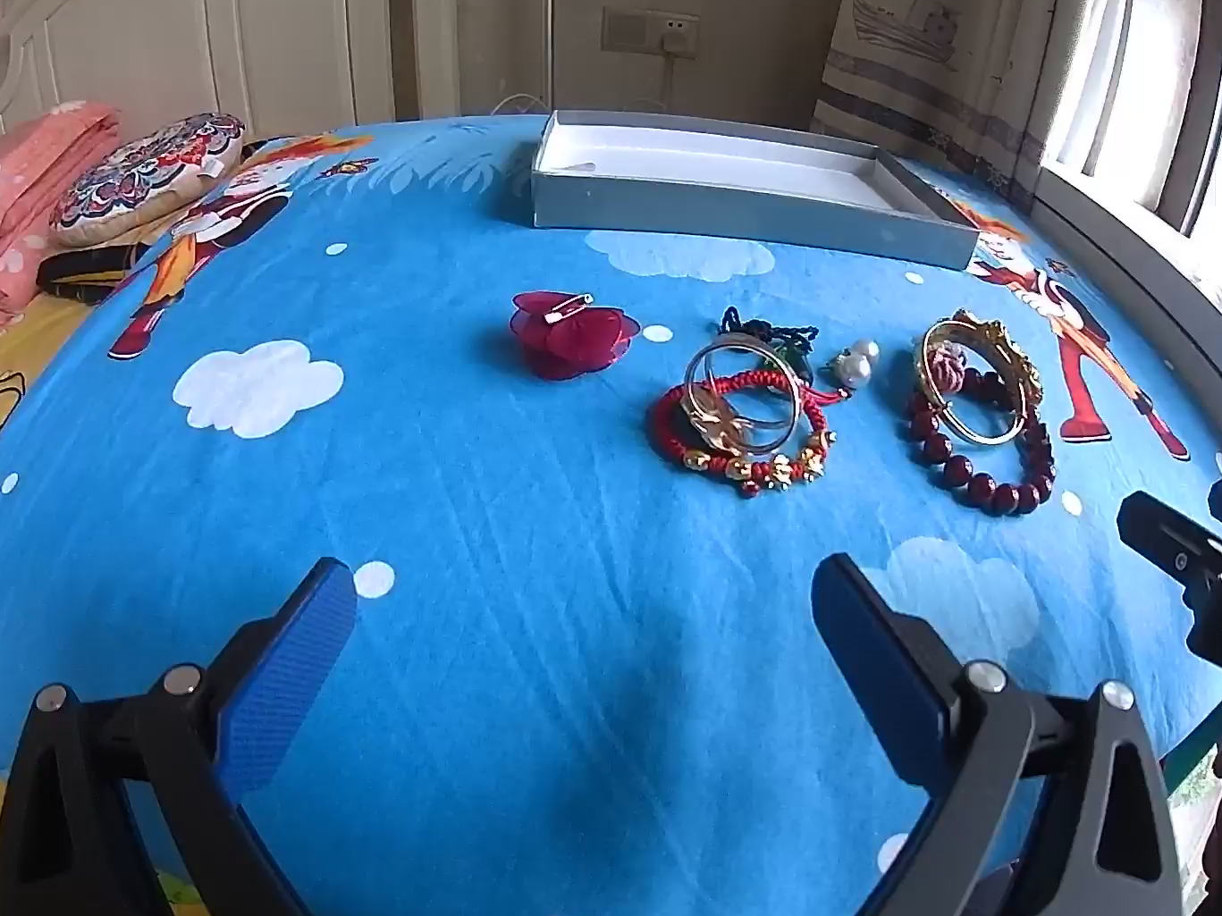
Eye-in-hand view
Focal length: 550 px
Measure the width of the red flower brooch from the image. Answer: Roughly 4.4 cm.
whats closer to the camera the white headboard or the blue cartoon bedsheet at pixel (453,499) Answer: The blue cartoon bedsheet, I think.
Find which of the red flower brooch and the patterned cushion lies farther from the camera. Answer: That would be the patterned cushion.
